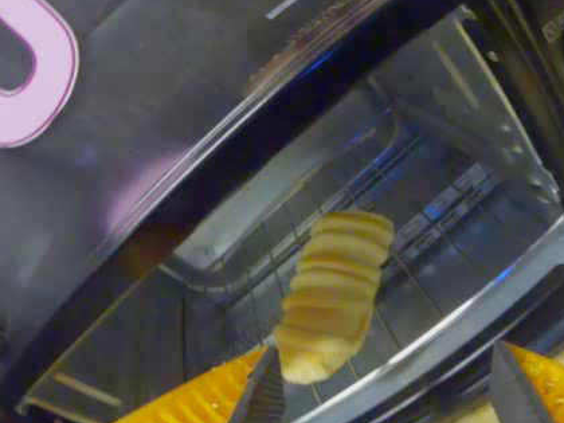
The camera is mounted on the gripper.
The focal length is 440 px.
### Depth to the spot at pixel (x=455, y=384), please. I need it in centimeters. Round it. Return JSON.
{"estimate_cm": 18}

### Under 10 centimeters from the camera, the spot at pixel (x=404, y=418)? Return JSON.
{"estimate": false}

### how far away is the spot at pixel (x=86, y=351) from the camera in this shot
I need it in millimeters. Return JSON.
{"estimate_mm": 212}

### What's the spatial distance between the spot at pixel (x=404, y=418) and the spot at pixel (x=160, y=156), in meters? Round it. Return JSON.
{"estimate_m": 0.57}

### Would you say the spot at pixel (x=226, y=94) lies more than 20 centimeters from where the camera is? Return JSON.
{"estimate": true}

